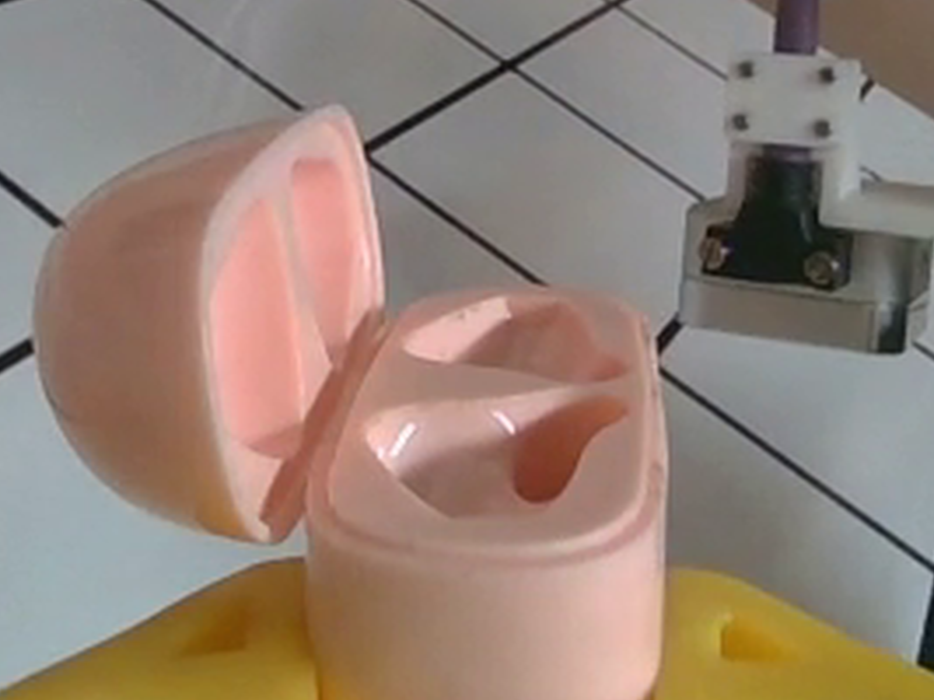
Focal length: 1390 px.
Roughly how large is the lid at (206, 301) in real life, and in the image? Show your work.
Physical size ≈ 2.5 cm
Endpoints: (128, 496), (278, 123)
Size in pixels = sqrt((278 - 128)^2 + (496 - 123)^2) = 402 px
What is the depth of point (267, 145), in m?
0.087
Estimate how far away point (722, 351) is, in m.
0.395
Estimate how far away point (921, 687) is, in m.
0.073
